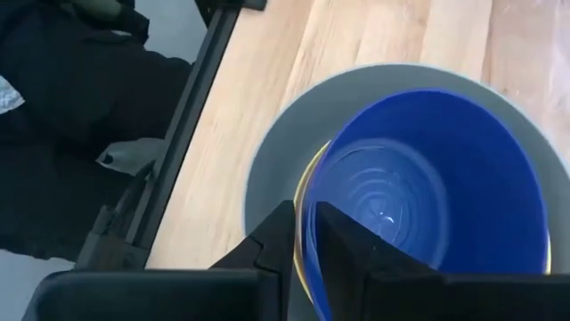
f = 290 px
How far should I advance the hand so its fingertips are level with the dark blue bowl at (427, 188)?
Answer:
Roughly 0.036 m
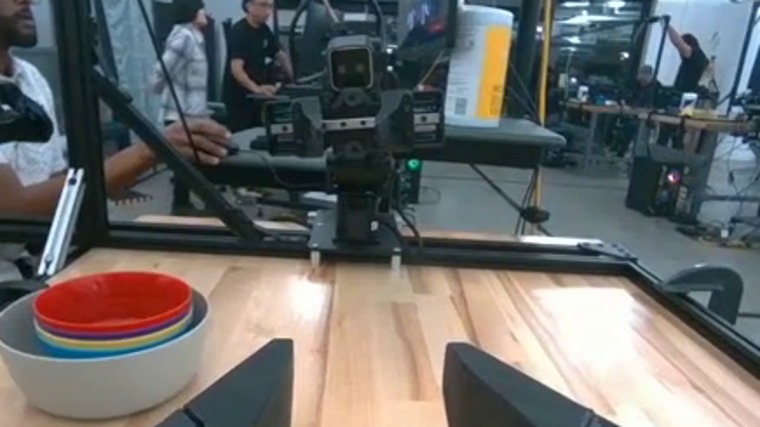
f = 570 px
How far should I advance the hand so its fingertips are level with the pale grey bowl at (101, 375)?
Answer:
Roughly 0.257 m
